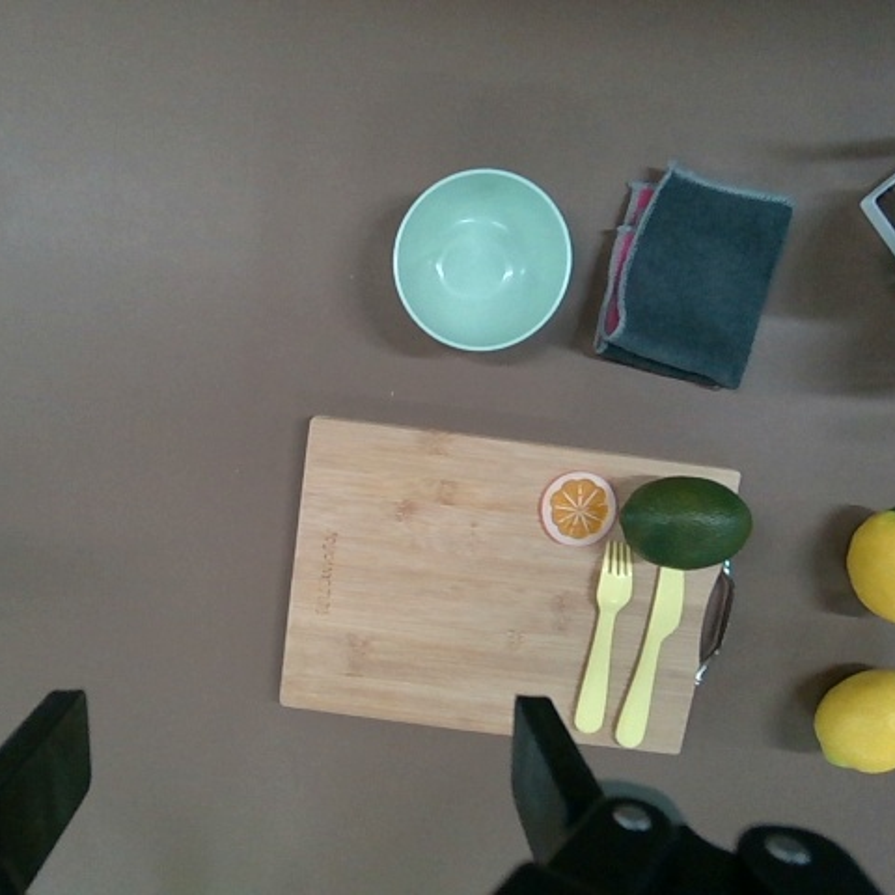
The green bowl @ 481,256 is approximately 12.0 cm in width.
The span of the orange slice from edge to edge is 5.6 cm.
